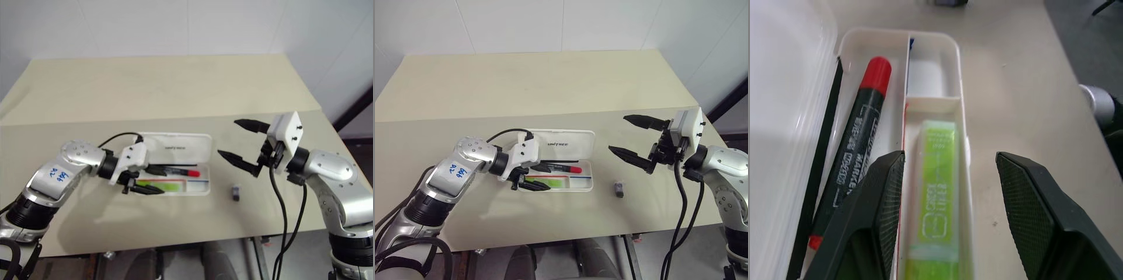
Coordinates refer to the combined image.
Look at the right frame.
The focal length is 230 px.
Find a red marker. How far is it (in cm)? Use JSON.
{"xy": [858, 152], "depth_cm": 12.4}
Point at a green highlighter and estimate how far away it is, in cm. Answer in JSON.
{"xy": [937, 199], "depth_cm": 11.6}
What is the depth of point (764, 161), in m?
0.107
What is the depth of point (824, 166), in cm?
13.0
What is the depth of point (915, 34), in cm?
16.7
